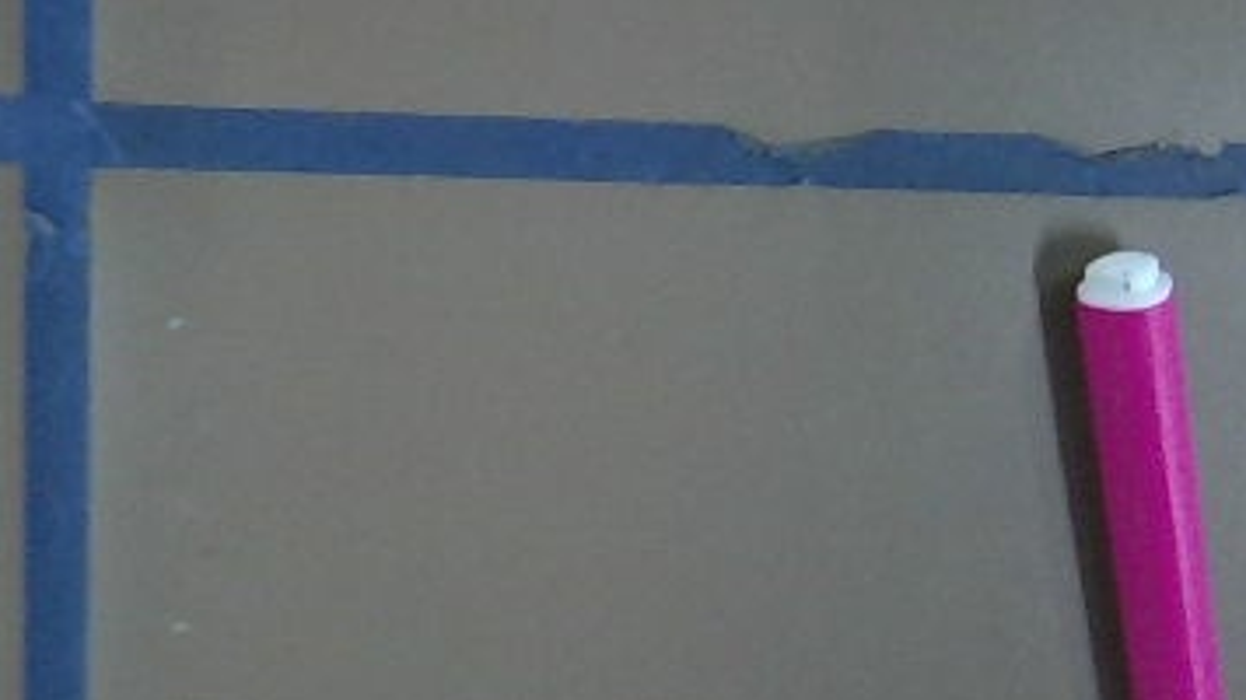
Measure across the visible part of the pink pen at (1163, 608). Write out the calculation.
Physical span ≈ 1.5 cm
Edge pixels: (1122, 614), (1212, 602)
Span in pixels = √((1212 − 1122)² + (614 − 602)²) = 91 px
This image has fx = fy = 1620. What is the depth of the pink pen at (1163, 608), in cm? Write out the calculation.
Depth = focal length × physical span ÷ span in pixels = 1620 × 1.5 ÷ 91 = 26.7 cm
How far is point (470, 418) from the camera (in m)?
0.263
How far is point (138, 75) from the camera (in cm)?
24.4
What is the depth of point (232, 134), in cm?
24.8
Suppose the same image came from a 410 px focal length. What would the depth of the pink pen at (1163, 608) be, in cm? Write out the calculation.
Depth = focal length × physical span ÷ span in pixels = 410 × 1.5 ÷ 91 = 6.8 cm
